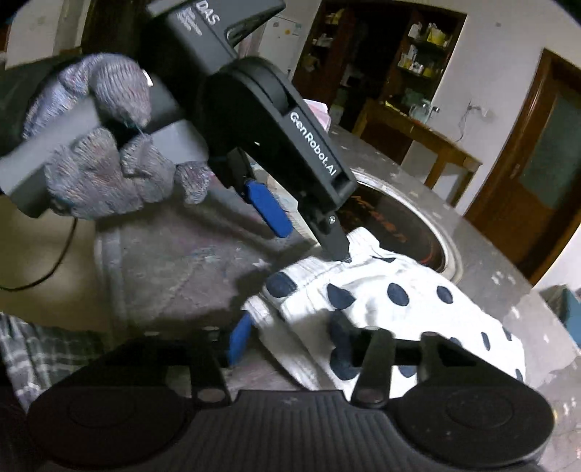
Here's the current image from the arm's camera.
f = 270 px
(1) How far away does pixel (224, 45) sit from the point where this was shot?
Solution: 8.8 centimetres
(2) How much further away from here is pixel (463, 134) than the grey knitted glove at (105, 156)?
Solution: 165.3 centimetres
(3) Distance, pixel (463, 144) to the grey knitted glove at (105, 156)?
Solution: 240.8 centimetres
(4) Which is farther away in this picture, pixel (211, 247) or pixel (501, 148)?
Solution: pixel (501, 148)
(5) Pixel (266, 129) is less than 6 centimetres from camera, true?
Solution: no
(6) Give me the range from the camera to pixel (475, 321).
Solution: 18.3 centimetres
